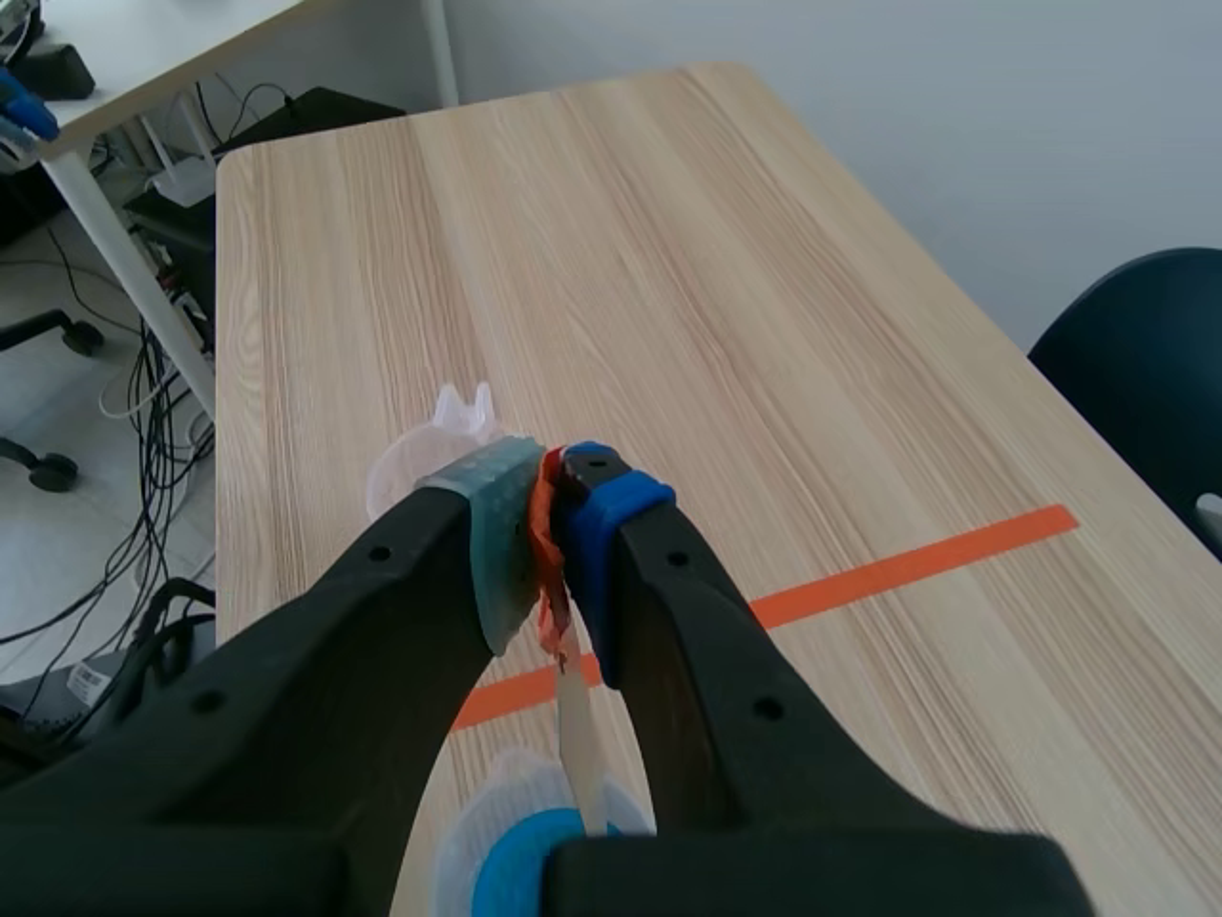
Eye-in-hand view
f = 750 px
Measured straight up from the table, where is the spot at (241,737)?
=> ~35.4 centimetres
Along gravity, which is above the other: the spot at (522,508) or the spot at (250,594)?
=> the spot at (522,508)
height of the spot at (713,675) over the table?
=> ~34.7 centimetres
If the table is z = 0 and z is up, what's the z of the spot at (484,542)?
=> ~32.3 centimetres
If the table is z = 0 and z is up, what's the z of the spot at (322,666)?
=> ~34.7 centimetres
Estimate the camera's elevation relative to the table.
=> ~41.5 centimetres
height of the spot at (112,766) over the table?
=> ~35.6 centimetres
